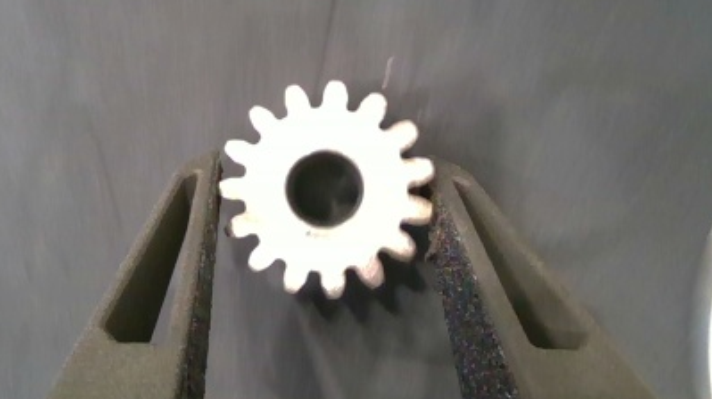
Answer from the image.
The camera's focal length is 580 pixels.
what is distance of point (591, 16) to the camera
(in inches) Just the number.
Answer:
5
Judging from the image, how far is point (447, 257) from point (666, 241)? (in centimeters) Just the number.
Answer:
6
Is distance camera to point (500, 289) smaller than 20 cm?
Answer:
Yep
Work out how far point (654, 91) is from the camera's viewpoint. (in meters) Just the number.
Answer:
0.14
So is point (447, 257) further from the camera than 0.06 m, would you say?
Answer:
Yep
